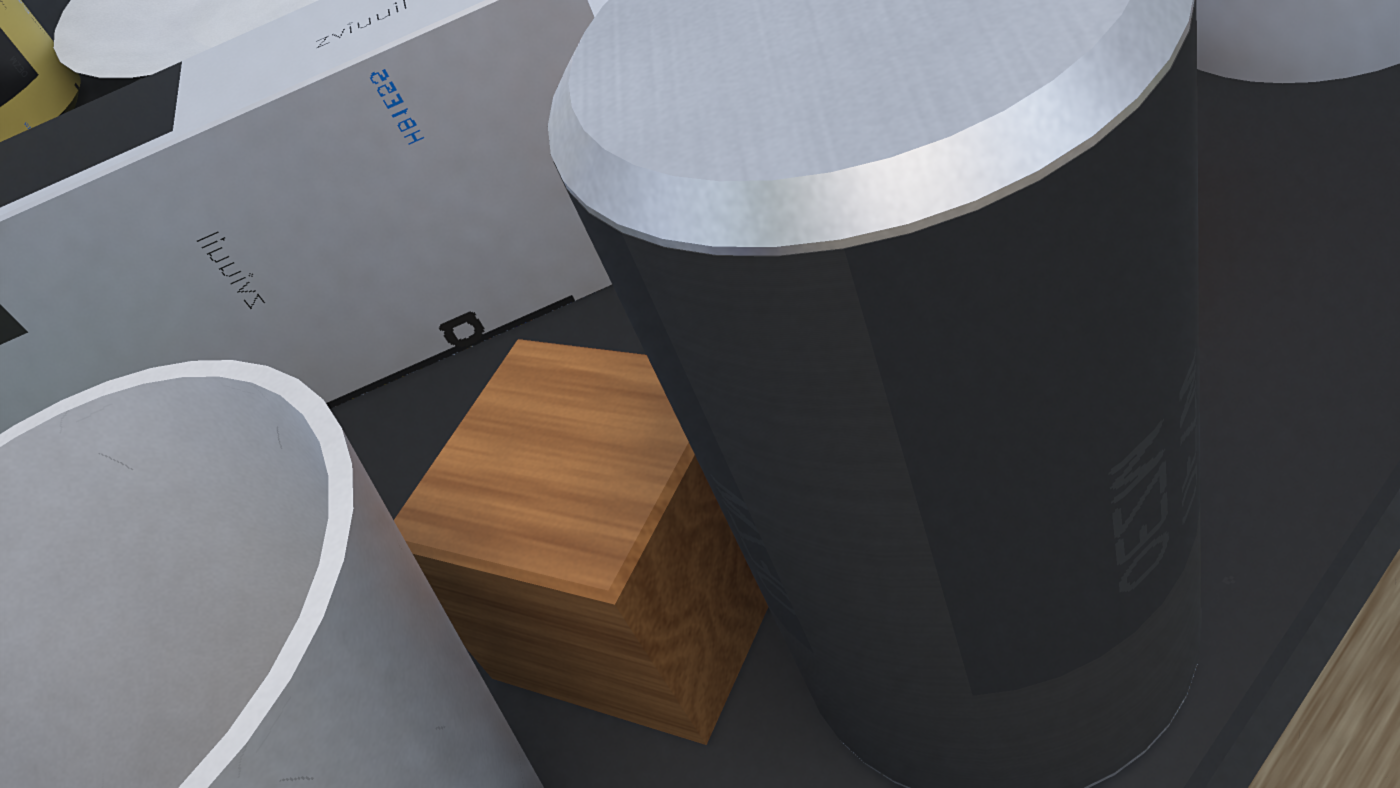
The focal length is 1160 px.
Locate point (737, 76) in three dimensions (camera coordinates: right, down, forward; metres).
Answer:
(0.004, -0.031, 0.112)

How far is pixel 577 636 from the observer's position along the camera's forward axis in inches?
7.36

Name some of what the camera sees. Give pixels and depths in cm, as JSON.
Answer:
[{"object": "block", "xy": [586, 543], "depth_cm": 17.8}]

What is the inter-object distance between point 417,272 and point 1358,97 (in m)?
0.220

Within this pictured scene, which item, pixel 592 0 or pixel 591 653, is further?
pixel 592 0

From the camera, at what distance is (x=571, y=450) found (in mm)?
193

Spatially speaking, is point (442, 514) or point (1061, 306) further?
point (442, 514)

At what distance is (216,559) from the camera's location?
7.04 inches

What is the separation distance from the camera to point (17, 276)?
0.253 metres

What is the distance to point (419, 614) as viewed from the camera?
0.472 feet

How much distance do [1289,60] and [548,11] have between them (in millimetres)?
169

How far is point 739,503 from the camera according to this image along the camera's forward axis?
0.141 metres

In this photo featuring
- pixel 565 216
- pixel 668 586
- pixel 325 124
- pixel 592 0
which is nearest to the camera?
pixel 668 586

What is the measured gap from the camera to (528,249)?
0.284m

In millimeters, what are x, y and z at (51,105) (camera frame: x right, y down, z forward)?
(-265, -118, 475)

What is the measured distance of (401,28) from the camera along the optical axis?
0.246 m

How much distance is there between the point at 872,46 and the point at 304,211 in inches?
7.32

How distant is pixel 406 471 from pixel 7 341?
0.093 m
